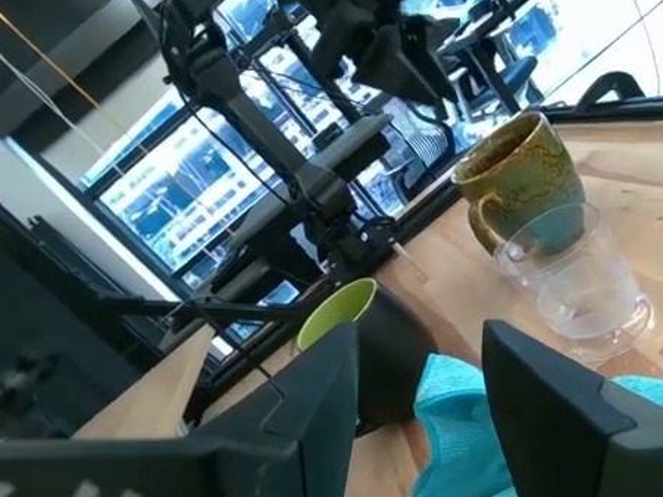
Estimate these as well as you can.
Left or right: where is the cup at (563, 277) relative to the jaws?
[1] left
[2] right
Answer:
2
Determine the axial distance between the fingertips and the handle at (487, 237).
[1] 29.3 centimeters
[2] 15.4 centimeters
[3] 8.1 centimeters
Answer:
1
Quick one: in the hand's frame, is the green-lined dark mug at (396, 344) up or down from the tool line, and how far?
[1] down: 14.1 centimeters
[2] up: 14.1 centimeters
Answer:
1
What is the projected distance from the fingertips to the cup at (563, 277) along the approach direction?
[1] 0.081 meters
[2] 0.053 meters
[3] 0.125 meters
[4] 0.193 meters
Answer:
4
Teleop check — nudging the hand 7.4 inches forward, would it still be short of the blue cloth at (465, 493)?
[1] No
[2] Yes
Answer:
1
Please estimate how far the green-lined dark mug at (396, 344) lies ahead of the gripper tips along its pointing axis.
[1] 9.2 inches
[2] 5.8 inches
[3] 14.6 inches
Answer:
1
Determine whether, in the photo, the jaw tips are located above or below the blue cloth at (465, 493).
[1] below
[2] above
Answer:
2
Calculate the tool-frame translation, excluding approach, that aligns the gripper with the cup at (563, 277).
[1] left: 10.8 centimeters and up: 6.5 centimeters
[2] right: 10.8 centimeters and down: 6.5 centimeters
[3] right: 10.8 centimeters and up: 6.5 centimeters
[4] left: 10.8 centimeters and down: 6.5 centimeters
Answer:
2
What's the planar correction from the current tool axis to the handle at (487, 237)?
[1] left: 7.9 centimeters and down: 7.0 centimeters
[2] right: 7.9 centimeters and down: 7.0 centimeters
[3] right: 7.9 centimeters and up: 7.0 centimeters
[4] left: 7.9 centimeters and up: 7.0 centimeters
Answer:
2
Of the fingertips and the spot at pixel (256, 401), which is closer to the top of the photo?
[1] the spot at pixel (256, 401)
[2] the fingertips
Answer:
2
